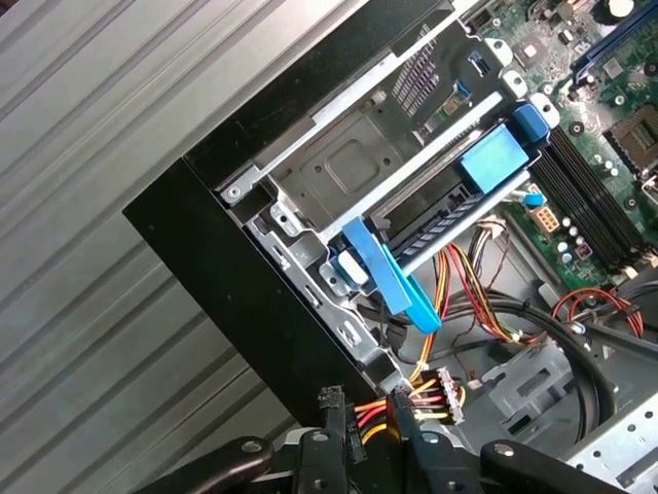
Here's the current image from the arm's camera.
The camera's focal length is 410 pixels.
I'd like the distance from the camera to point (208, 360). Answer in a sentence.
From the lens, point (208, 360) is about 14.2 inches away.
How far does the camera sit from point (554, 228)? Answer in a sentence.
The camera sees point (554, 228) at a depth of 13.0 inches.
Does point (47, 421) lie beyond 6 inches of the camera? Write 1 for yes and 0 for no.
1
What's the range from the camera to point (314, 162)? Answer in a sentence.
From the viewpoint of this photo, point (314, 162) is 13.6 inches away.
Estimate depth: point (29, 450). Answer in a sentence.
The distance from the camera to point (29, 450) is 14.3 inches.
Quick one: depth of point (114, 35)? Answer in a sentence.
Point (114, 35) has a depth from the camera of 13.5 inches.
